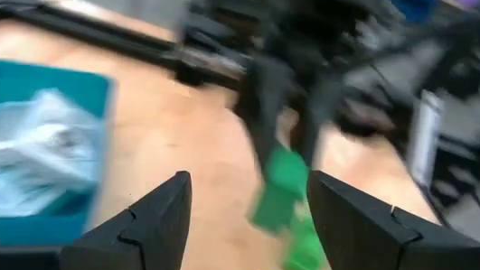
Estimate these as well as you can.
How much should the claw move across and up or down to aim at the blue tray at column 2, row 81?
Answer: 232 mm to the left; 1 mm up
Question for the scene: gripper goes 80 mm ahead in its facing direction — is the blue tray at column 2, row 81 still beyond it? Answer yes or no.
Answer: yes
